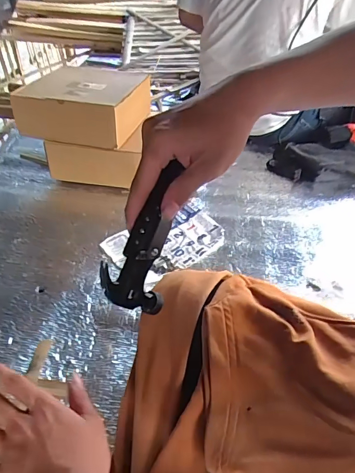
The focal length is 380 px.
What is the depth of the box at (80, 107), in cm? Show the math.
Endpoints: (10, 95), (148, 115)
Real size ~ 35.1 cm
Apparent size = sqrt((148 - 10)**2 + (115 - 95)**2) = 139 px
Depth = focal length * real size / apparent size = 380 * 35.1 / 139 = 96.0 cm
